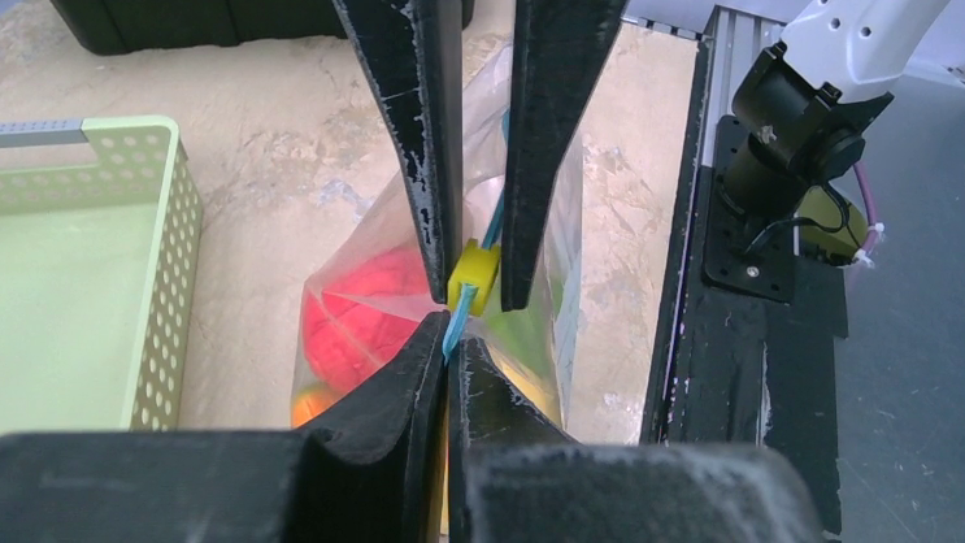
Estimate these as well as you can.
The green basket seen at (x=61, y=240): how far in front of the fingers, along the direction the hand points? 19.6 centimeters
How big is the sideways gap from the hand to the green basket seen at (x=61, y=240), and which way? Left 31.1 centimeters
